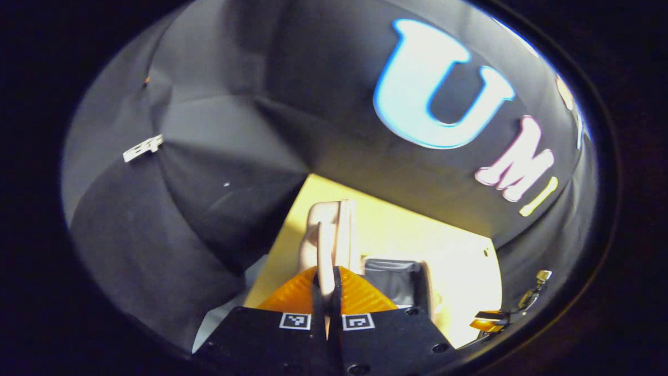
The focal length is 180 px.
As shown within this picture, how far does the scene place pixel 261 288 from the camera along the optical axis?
36.0 centimetres

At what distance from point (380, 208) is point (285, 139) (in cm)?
46.2

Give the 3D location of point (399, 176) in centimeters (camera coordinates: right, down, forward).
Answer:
(20.5, -4.0, 54.4)

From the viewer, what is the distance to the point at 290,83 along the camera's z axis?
361mm

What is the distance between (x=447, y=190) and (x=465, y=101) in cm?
35.5

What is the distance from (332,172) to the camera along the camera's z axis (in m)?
0.62

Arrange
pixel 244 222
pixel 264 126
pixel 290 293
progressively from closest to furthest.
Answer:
pixel 290 293, pixel 264 126, pixel 244 222

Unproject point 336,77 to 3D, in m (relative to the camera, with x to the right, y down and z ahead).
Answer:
(0.005, -0.275, 0.328)

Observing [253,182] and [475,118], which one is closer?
[475,118]

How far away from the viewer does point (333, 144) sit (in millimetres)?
504

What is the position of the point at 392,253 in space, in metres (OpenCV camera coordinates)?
(0.203, 0.257, 0.567)

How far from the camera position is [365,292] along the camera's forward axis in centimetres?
9.3

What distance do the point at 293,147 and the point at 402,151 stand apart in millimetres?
328

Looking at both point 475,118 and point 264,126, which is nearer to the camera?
point 475,118

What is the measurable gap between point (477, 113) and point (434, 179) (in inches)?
11.08

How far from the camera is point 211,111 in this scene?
1.097 ft

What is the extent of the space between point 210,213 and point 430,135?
0.69 m

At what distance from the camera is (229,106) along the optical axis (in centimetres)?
36.4

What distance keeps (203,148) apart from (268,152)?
0.697 ft

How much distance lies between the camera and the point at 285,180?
2.180ft

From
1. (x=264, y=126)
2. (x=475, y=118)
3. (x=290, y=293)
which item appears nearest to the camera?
(x=290, y=293)

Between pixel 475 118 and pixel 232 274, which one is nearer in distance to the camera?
pixel 475 118

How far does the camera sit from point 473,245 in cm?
69.8
